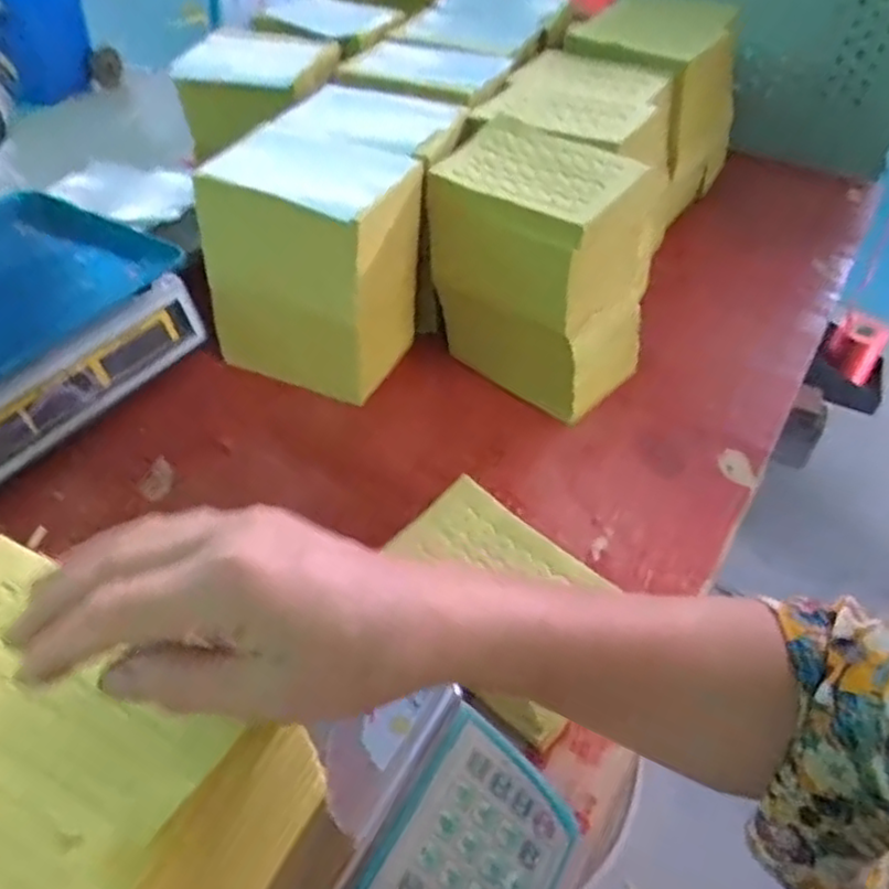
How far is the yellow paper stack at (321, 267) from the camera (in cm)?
70.9
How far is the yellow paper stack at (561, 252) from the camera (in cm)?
71.5
